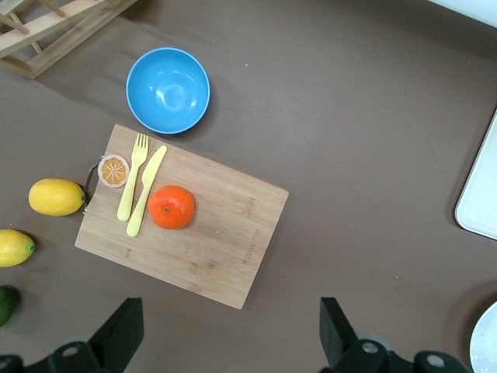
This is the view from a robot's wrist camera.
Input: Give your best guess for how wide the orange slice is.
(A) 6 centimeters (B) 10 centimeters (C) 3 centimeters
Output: (A) 6 centimeters
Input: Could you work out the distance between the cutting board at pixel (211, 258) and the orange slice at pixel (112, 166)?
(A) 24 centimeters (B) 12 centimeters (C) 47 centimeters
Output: (A) 24 centimeters
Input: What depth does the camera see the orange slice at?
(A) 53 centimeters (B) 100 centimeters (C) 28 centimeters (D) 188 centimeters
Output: (A) 53 centimeters
